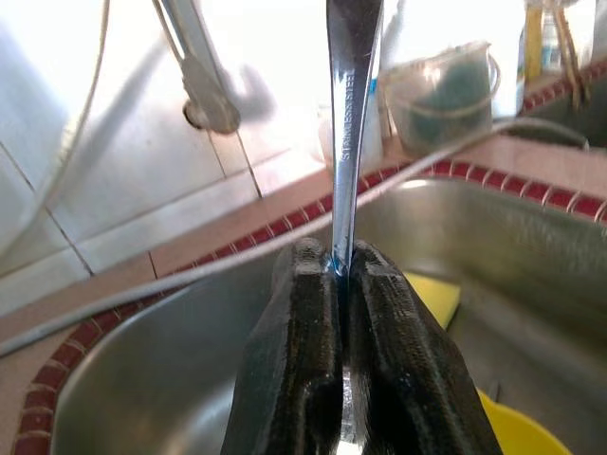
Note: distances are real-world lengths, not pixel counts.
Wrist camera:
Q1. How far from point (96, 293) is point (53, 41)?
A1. 21.1 cm

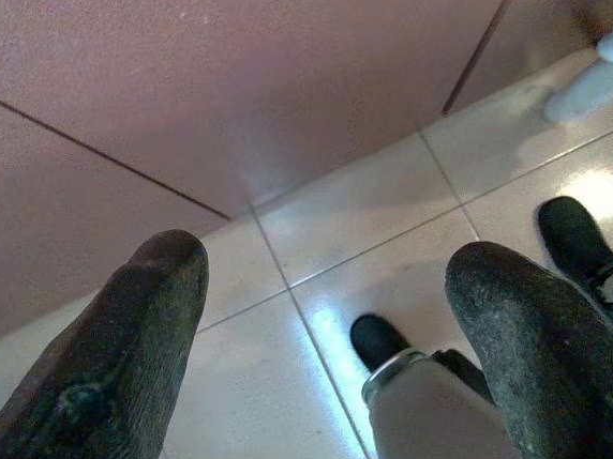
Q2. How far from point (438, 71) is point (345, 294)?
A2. 34.5 cm

